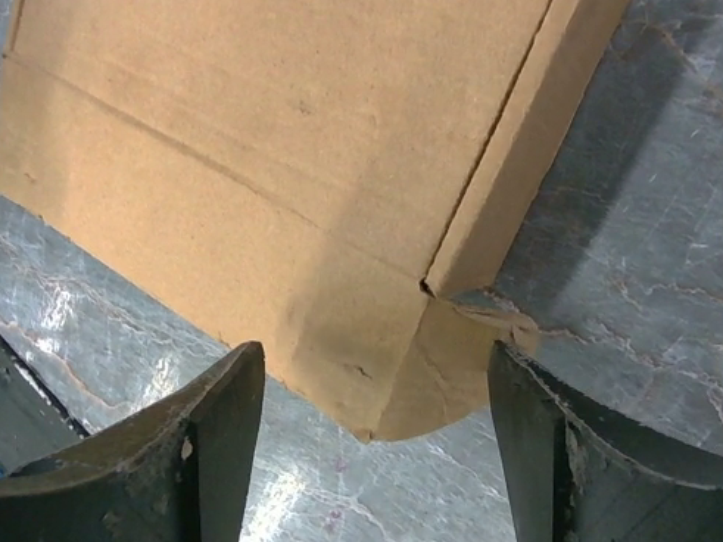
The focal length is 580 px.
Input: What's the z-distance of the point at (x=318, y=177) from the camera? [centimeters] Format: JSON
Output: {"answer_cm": 14.7}
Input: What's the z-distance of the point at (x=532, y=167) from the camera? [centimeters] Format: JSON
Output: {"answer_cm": 15.0}
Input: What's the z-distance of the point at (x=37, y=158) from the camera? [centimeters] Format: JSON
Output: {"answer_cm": 20.3}
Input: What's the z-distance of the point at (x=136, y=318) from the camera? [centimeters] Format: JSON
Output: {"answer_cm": 25.5}
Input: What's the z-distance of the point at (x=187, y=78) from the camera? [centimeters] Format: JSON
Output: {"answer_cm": 16.6}
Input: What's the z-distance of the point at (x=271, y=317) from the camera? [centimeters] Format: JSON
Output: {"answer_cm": 16.1}
